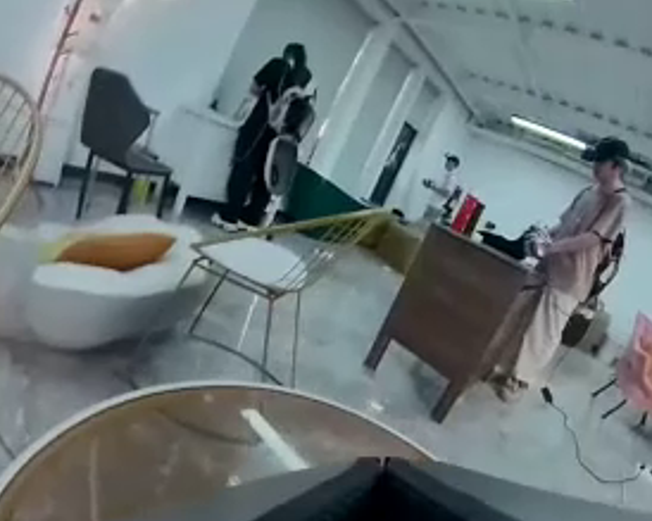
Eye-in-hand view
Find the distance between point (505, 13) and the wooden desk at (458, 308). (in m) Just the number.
3.3
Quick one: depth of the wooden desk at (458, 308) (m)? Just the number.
1.4
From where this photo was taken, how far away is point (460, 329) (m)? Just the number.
1.4
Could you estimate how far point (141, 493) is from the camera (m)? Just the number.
0.4
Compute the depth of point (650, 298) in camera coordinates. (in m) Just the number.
3.8
